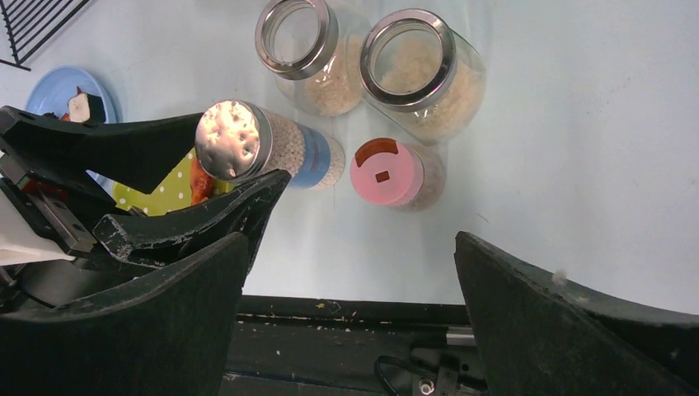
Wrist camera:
The rice jar at pixel (250, 142) is the target. Which way does the pink-lidded jar at pixel (396, 169) have to move in the image to reach it, right or left?
Left
With a forward move of 5.2 centimetres, do the fingertips end up beyond where they'd be level with the pink-lidded jar at pixel (396, 169)? Answer yes or no.
No
